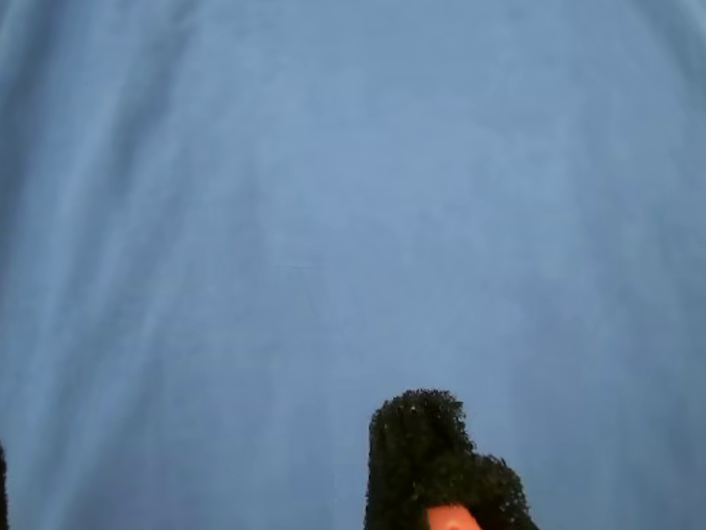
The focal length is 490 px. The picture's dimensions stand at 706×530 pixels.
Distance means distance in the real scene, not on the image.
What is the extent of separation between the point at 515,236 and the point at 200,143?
4.74 inches

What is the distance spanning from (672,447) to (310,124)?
0.17m

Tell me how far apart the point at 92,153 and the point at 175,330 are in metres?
0.07

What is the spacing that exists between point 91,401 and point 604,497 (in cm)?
18.1

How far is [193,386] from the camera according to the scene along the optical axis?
0.18m

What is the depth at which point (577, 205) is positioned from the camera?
17.7cm

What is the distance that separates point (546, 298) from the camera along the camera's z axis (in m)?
0.17

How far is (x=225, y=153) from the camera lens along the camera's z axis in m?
0.18

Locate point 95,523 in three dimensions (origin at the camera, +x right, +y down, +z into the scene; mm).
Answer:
(-91, 91, 175)

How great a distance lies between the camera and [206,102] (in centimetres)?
18.2

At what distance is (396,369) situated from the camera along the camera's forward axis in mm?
174

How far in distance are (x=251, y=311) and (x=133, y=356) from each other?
0.04 meters

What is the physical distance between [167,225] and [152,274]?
1.9 cm

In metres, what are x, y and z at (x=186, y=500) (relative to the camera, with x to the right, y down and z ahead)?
(-0.058, 0.082, 0.174)

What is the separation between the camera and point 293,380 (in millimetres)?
175

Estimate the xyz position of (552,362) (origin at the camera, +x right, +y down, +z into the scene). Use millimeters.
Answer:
(69, 34, 174)

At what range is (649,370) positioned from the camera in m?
0.17

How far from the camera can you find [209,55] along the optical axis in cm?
18.3
